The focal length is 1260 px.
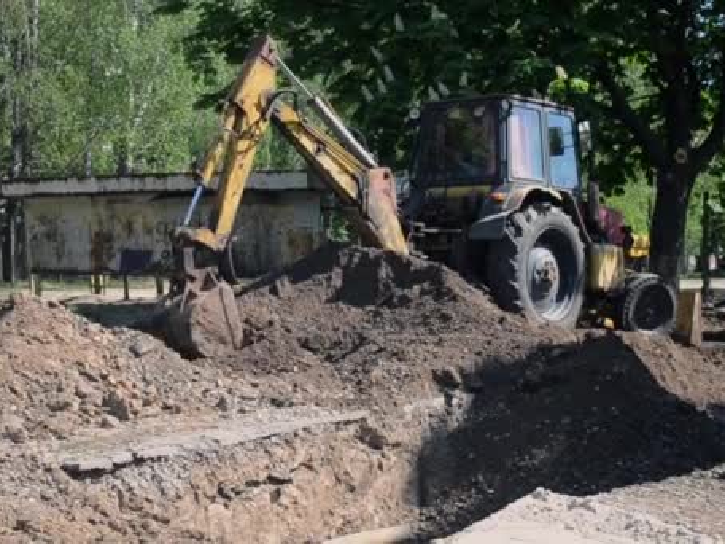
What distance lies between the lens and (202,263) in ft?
33.7

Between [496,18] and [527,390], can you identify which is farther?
[496,18]

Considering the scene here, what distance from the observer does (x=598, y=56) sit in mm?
15589

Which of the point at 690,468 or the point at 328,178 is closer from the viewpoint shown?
the point at 690,468

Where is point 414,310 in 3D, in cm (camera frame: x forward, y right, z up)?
(1084, 44, -33)

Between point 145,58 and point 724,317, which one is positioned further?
point 145,58

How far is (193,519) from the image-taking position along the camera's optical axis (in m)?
7.45

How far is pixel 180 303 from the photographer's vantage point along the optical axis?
32.6 ft

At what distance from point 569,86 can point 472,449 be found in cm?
689

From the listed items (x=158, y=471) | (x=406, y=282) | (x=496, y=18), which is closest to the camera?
(x=158, y=471)

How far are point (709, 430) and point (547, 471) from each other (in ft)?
3.73

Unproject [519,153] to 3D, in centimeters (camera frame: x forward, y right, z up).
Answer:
(1215, 151, 114)

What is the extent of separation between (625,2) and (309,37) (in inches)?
161

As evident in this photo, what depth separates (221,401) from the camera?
8854mm

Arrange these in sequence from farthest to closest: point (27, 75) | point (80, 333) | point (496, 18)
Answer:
point (27, 75)
point (496, 18)
point (80, 333)

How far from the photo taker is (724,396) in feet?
32.0

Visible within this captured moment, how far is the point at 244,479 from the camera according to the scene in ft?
25.7

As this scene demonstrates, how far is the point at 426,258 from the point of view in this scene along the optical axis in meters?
12.1

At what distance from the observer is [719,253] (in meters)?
53.3

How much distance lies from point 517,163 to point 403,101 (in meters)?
3.11

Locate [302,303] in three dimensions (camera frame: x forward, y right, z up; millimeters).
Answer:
(11048, -523, -272)

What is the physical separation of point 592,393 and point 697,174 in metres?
9.53

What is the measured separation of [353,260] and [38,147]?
24960 millimetres
